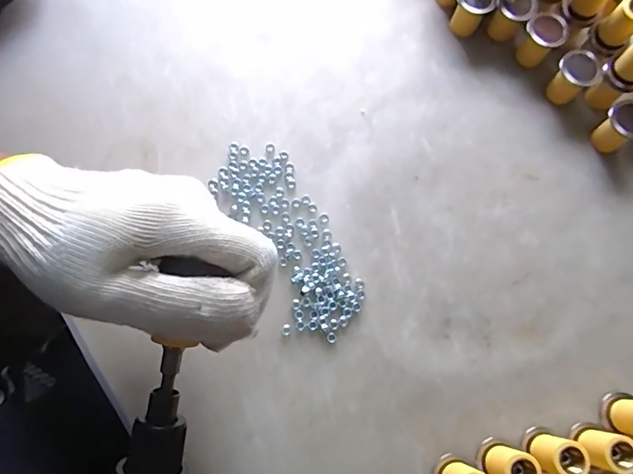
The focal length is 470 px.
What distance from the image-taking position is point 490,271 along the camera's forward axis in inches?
13.45

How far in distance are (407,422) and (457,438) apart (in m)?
0.034

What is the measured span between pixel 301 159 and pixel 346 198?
0.044 m

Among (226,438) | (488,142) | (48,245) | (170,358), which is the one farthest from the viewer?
(488,142)

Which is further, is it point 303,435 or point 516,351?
point 516,351

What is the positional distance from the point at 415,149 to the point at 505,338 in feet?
0.501

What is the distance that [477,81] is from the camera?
388mm

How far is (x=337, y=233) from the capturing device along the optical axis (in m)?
0.334

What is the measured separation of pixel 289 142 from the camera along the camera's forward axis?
1.153 ft

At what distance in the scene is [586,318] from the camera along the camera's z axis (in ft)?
1.105

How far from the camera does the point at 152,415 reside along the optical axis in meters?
0.208

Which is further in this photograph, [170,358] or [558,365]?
[558,365]

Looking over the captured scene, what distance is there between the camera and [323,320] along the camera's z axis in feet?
1.026

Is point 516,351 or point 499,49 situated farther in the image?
point 499,49

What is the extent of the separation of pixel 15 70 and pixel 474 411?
16.67 inches

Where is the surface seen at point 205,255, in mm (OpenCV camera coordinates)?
(-46, 8, 191)

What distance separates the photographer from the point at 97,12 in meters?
0.375

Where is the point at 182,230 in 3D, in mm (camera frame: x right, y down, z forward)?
(-54, -2, 187)

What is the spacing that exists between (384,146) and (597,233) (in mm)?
170

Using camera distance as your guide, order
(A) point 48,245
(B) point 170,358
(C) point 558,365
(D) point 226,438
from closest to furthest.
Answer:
1. (A) point 48,245
2. (B) point 170,358
3. (D) point 226,438
4. (C) point 558,365

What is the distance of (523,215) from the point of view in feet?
1.164

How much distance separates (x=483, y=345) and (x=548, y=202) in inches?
4.78

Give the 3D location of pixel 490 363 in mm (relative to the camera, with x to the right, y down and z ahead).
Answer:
(119, 87, 321)
